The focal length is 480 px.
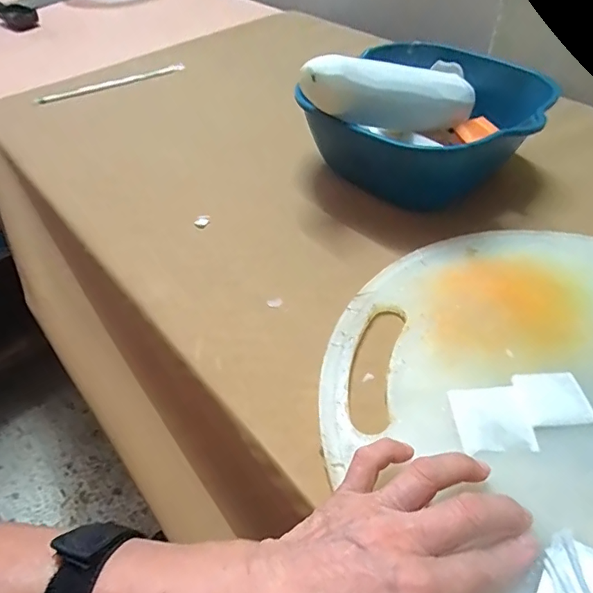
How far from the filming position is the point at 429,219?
0.470 m

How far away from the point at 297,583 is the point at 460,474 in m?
0.097

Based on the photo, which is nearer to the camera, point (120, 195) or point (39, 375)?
point (120, 195)

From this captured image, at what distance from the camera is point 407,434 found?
0.293 meters

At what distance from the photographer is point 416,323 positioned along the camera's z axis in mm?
352

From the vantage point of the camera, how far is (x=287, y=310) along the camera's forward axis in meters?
0.381

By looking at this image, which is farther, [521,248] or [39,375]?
[39,375]

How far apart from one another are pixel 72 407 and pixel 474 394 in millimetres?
1080

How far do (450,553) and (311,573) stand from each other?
0.065 m

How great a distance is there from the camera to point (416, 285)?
379mm

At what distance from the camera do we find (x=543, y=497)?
0.261 meters

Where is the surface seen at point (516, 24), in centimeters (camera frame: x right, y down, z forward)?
(30.0, -37.1, 64.9)

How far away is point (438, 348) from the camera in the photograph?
33.5 centimetres

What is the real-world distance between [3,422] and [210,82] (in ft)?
2.898

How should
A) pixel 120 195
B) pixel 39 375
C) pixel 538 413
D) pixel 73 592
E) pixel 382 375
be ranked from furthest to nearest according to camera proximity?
pixel 39 375, pixel 120 195, pixel 382 375, pixel 538 413, pixel 73 592

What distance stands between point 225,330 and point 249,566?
18.3 cm

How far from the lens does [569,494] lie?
26.2 centimetres

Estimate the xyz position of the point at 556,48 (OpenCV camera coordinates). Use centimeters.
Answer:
(33.5, -32.0, 61.3)

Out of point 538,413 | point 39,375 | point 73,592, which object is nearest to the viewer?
point 73,592

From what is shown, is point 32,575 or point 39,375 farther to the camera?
point 39,375

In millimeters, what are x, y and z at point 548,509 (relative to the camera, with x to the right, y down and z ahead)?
(135, 114, 256)

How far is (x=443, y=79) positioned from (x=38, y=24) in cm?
89.5

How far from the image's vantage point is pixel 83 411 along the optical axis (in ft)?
3.722
